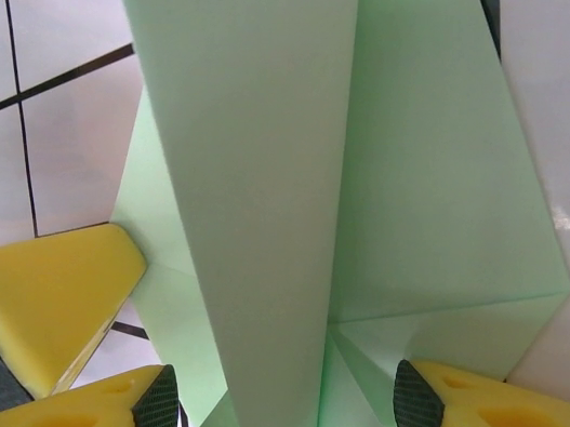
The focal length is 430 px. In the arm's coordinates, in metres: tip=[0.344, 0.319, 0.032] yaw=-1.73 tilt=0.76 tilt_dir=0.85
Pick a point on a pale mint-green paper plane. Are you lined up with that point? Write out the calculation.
Pale mint-green paper plane: at (376, 125)
Spot straight below the gripper: (318, 365)
Error right in the image ≈ 0.013 m
Error up in the image ≈ 0.056 m
Image right, in the arm's axes = (cos(yaw), sin(yaw)) = (cos(-1.73), sin(-1.73)) = (-0.159, -0.987)
Image up, in the arm's axes = (-sin(yaw), cos(yaw)) = (0.987, -0.159)
Move = error right × image right + error up × image up = 0.013 × (-0.159, -0.987) + 0.056 × (0.987, -0.159) = (0.053, -0.022) m
New position = tip + move = (0.344, 0.319) + (0.053, -0.022) = (0.397, 0.297) m
Distance to move = √(0.053² + (-0.022)²) = 0.057 m
Lined up (within 0.02 m)? 0.057 ≥ 0.02, so no
